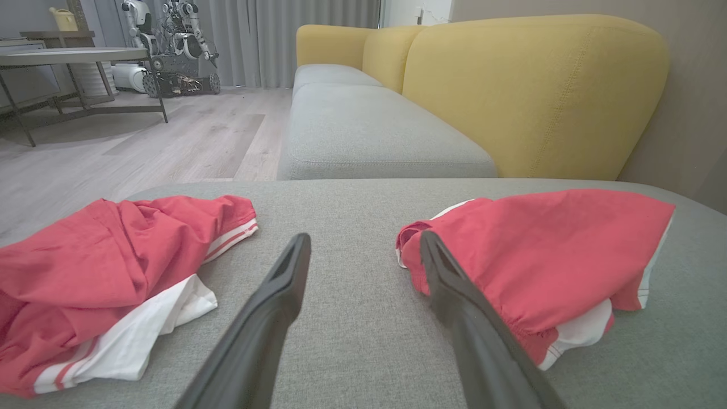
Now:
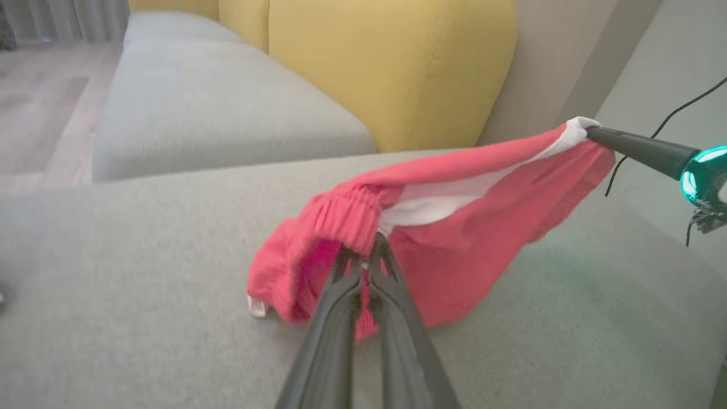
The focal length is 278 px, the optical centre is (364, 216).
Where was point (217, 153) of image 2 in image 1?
[363, 169]
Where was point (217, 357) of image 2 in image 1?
[377, 285]
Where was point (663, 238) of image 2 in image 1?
out of view
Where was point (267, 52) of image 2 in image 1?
[401, 93]
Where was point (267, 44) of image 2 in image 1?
[402, 86]
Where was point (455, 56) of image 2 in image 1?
[592, 88]
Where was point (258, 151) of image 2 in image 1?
[394, 170]
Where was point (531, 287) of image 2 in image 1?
[659, 306]
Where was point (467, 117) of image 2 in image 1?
[605, 149]
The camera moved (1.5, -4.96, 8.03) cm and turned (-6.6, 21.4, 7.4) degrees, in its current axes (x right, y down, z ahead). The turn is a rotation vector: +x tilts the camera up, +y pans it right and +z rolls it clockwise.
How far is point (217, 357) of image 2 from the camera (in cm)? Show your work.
Same point in image 1: (377, 285)
Lens distortion: small
Without the rotation = (377, 285) rotated by (6.6, -21.4, -7.4) degrees = (278, 259)
Parallax in y = 259 - 357 = -98 px
Pixels from centre = 259 - 216 = 43 px
Depth = (focal length * move down - pixels from centre * move ahead) / parallax = (278 * (-4.96) - 43 * 8.03) / (-98) = (-1378.88 - 345.29) / (-98) = -1724.17 / (-98) = 17.6 cm
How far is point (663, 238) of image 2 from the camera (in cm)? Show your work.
Same point in image 1: out of view, so can't triangulate
Estimated depth ~ 43.0 cm
